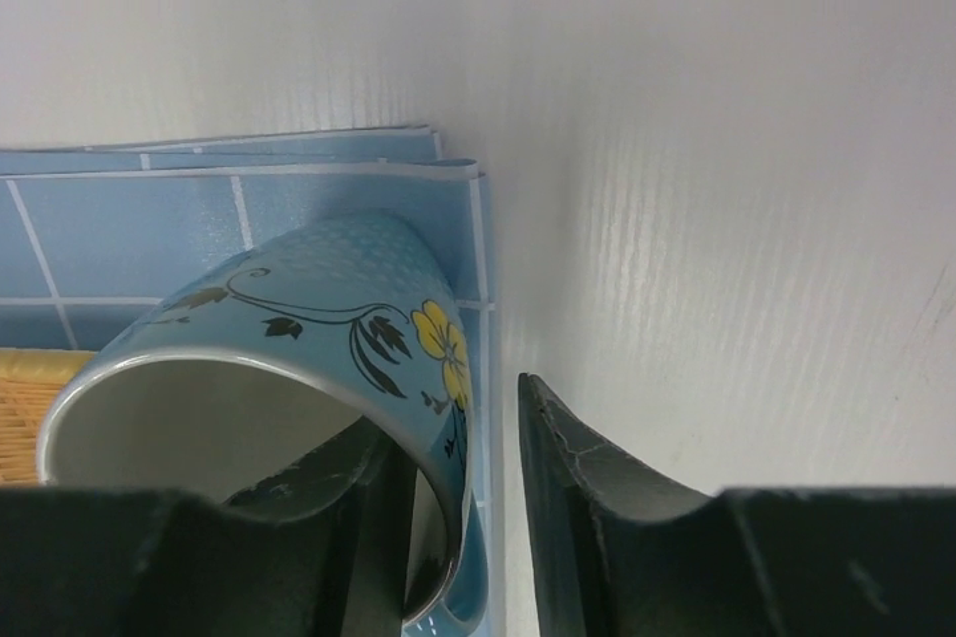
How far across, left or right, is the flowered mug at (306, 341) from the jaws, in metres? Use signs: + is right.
-0.028
